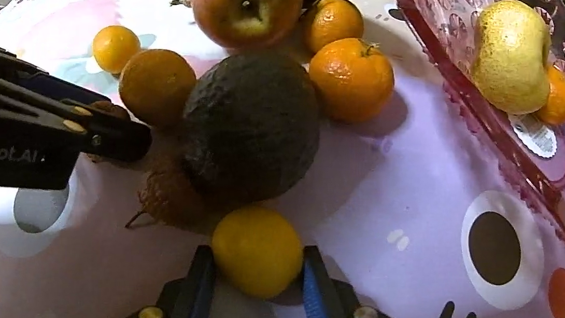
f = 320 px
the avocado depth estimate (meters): 0.102
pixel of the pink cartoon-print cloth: x=358, y=178
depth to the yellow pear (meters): 0.125
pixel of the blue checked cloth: Can't see any blue checked cloth
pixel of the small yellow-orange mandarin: x=258, y=255
